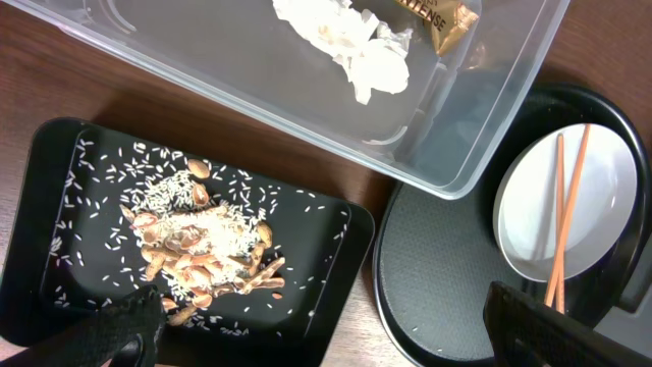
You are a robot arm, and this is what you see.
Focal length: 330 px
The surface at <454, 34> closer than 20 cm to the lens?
no
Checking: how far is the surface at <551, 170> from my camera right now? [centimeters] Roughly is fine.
about 37 cm
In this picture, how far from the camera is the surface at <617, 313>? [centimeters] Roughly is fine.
about 44 cm
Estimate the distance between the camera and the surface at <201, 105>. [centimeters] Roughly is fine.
about 28 cm
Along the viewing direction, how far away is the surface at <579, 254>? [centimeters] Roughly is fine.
about 40 cm
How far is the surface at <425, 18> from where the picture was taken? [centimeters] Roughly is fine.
about 28 cm
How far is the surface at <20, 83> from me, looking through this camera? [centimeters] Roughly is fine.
about 25 cm
